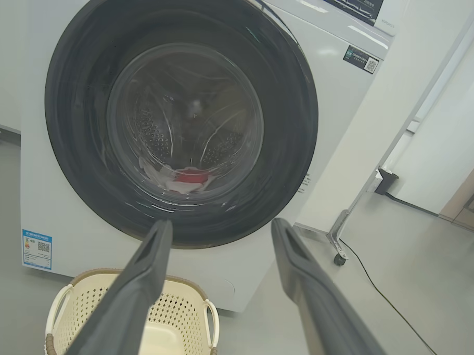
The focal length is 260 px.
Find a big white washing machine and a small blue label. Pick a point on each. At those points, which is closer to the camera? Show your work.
Big white washing machine: at (194, 95), depth ≈ 48.9 cm
Small blue label: at (37, 242), depth ≈ 56.0 cm
Comparison: 48.9 < 56.0
Closer to the camera: big white washing machine
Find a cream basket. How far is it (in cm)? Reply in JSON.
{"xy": [178, 344], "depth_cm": 59.4}
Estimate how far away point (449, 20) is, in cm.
89.7
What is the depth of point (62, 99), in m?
0.413
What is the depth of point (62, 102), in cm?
41.5
